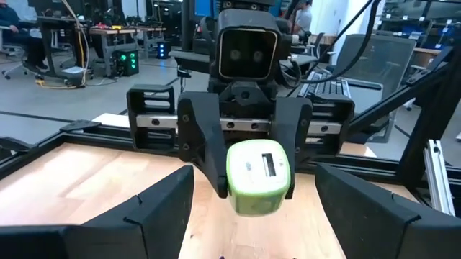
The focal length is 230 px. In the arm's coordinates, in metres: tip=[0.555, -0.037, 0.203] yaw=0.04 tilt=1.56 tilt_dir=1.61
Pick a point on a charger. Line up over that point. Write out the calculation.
Charger: pixel (256, 162)
Where the gripper would land: (253, 172)
Offset right in the image ≈ 0.000 m
Offset up in the image ≈ 0.001 m
Image right, in the arm's axes = (cos(yaw), sin(yaw)) = (cos(0.04), sin(0.04)) = (0.999, 0.040)
Image up, in the arm's axes = (-sin(yaw), cos(yaw)) = (-0.040, 0.999)
Move = offset right × image right + offset up × image up = 0.000 × (0.999, 0.040) + 0.001 × (-0.040, 0.999) = (0.000, 0.001) m
Target = tip + move = (0.555, -0.037) + (0.000, 0.001) = (0.555, -0.036) m
Distance to move = √(0.000² + 0.001²) = 0.001 m
Lined up before moving (within 0.02 m)? 0.001 < 0.02, so yes
